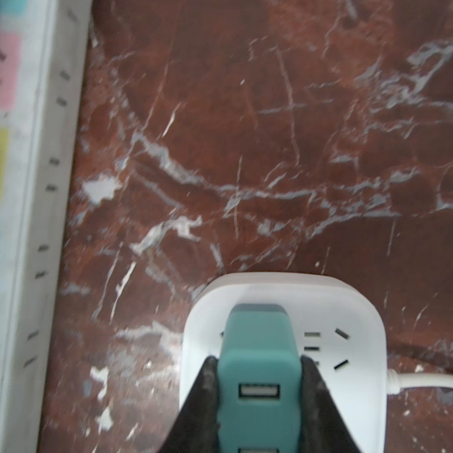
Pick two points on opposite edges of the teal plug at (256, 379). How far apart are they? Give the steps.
True size ≈ 2.5 cm
Opposite edges: (218, 379), (301, 379)
Apparent size = 301 − 218 = 83 px
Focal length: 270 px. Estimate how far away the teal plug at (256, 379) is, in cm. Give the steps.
Distance from the camera = focal length × true size / apparent size = 270 × 2.5 / 83 = 8.1 cm
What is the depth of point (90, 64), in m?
0.158
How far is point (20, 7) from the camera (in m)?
0.127
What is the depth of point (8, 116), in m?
0.127
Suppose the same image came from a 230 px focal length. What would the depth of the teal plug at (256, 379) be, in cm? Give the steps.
Distance from the camera = focal length × true size / apparent size = 230 × 2.5 / 83 = 6.9 cm
